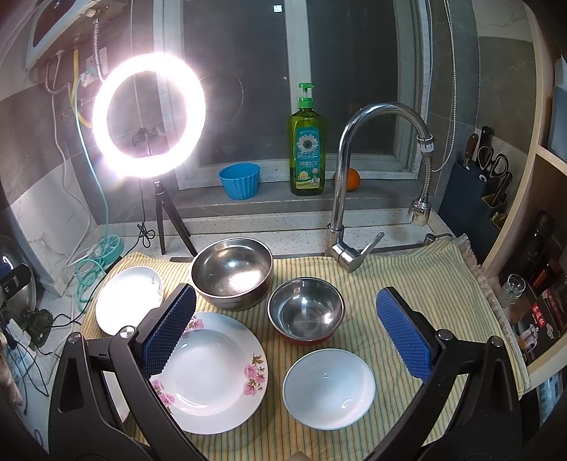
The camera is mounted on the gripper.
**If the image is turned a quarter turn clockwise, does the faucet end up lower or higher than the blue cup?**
lower

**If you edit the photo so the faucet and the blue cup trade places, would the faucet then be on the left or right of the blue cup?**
left

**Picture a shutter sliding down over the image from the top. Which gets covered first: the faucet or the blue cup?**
the blue cup

